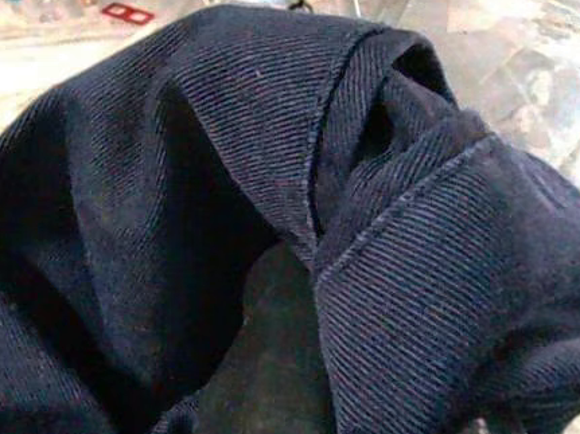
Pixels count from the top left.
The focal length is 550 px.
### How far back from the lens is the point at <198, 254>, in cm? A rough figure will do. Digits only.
8

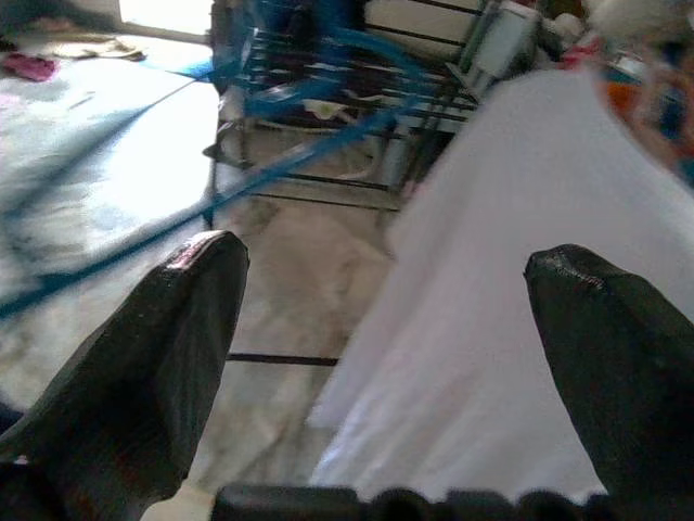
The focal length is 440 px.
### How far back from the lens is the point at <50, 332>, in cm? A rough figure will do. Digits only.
92

